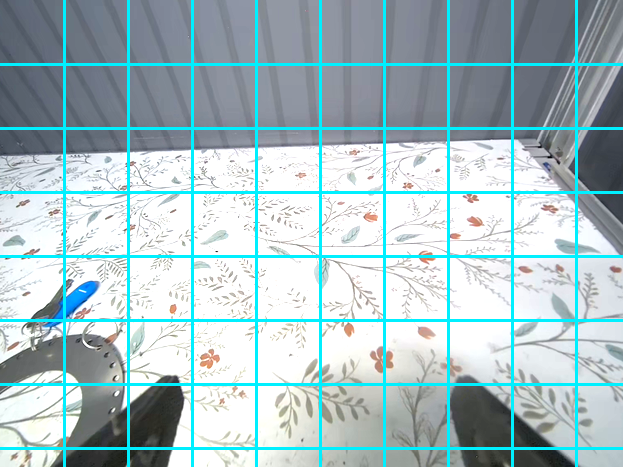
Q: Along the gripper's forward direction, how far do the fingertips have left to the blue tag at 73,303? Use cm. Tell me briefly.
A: 14.2 centimetres more.
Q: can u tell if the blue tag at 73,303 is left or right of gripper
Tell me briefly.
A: Left, no doubt.
